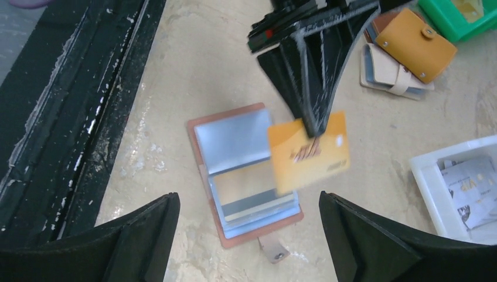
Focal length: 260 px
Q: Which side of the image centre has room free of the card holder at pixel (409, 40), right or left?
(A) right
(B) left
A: B
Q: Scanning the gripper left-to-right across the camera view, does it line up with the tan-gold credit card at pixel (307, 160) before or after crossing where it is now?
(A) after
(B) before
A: A
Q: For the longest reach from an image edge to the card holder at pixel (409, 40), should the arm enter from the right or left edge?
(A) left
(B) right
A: A
